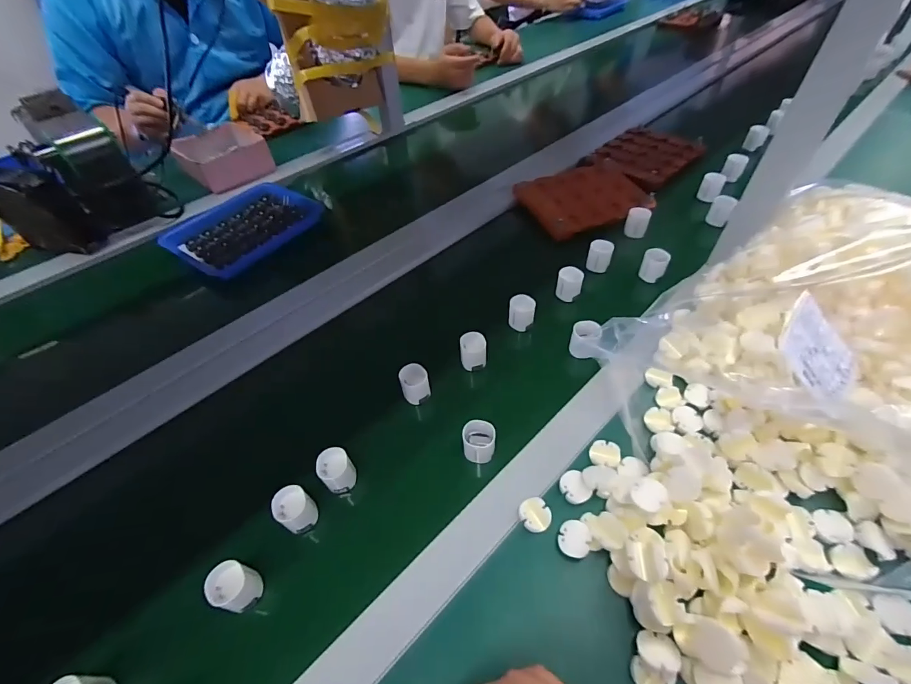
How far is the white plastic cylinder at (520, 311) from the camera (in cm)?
49.9
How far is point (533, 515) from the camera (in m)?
0.340
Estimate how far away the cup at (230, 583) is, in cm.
32.0
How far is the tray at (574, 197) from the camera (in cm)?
67.6
